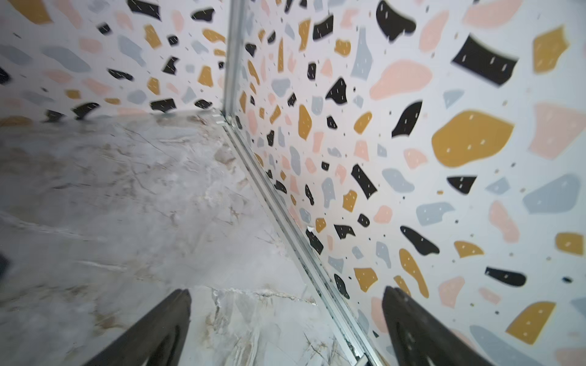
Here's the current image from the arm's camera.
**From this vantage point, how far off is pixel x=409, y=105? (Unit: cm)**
approx. 25.5 cm

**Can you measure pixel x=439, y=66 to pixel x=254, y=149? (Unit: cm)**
approx. 44.7 cm

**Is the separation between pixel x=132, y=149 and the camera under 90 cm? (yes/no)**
yes

